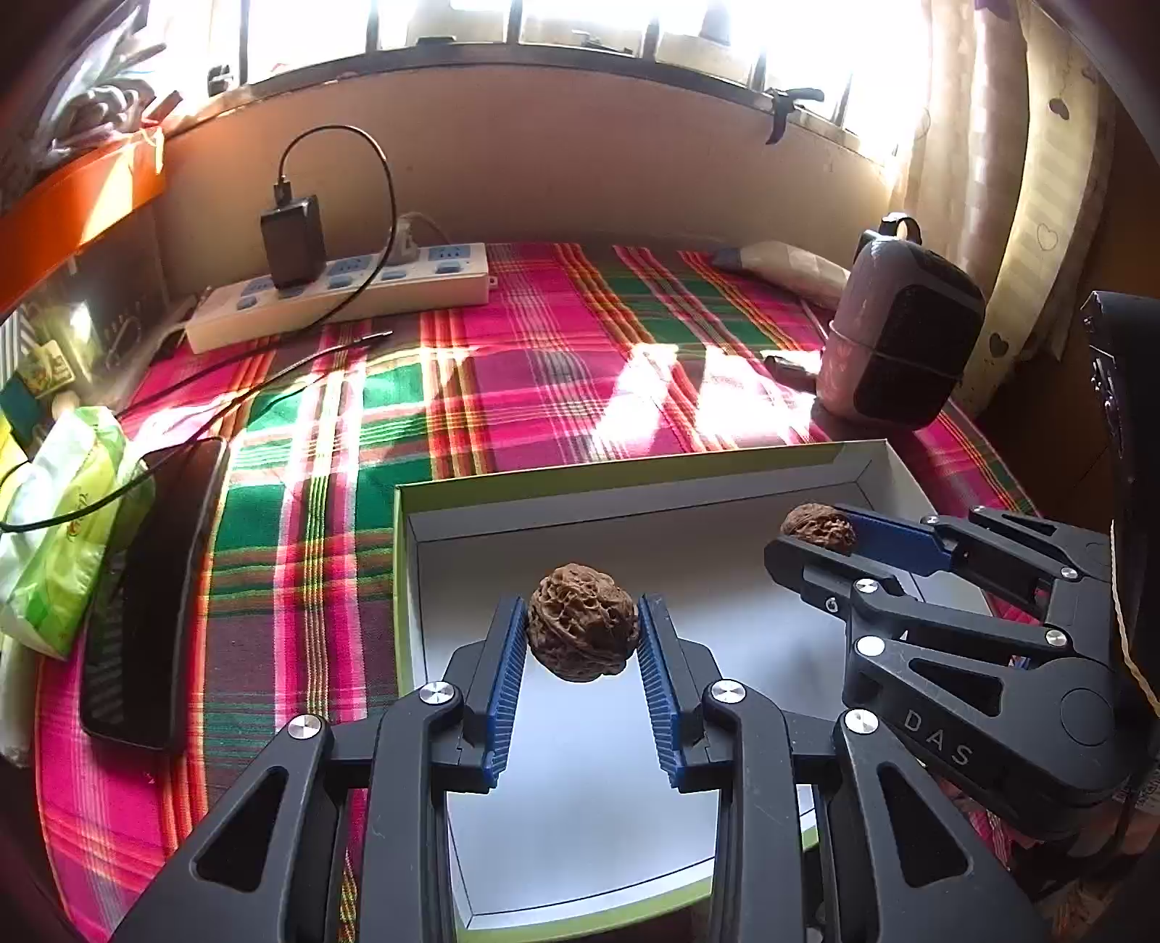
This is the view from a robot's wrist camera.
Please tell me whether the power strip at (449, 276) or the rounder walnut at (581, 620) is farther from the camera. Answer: power strip
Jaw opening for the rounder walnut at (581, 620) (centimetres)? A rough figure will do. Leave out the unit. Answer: 3
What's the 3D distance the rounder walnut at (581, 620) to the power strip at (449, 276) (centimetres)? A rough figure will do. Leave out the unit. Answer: 27
